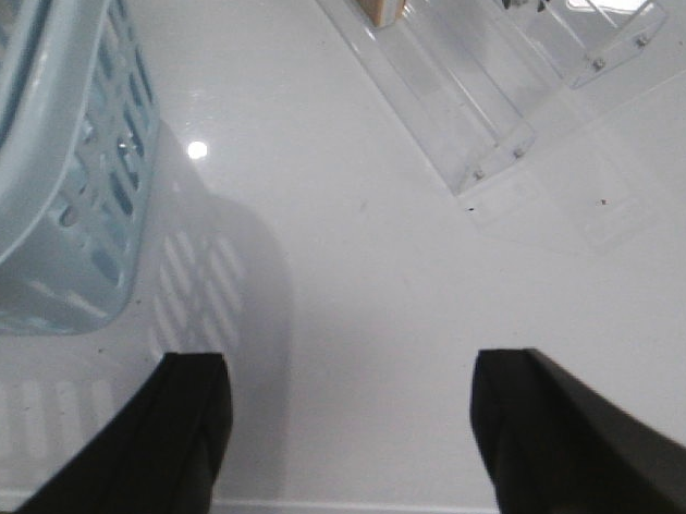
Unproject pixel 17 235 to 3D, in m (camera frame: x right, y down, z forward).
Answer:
(-0.093, -0.006, 0.155)

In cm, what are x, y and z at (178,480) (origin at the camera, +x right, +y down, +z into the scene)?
(-2.4, 3.2, 7.9)

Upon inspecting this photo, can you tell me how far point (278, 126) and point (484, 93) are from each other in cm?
15.1

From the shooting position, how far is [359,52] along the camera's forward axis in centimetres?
39.7

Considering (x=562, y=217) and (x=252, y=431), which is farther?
(x=562, y=217)

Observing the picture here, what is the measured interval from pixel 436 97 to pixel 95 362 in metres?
0.284

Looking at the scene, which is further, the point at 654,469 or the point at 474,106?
the point at 474,106

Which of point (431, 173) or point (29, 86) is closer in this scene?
point (29, 86)

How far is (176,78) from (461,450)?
31.0cm

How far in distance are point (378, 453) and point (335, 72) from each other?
26.1cm

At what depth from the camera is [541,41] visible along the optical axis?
330 millimetres

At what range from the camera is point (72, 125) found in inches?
6.65

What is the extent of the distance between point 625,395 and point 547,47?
10.11 inches

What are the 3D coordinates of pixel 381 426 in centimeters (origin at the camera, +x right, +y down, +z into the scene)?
(2.2, 9.6, 30.9)

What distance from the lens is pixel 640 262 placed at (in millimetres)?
348

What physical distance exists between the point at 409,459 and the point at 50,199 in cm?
23.0

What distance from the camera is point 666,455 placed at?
0.245 ft

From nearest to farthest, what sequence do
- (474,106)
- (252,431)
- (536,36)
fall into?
(252,431) → (536,36) → (474,106)

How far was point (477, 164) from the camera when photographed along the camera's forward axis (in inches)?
14.37

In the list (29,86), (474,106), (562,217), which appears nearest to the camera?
(29,86)

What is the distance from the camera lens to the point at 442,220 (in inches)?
13.90

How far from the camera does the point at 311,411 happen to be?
0.310 m

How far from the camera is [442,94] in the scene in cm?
38.7
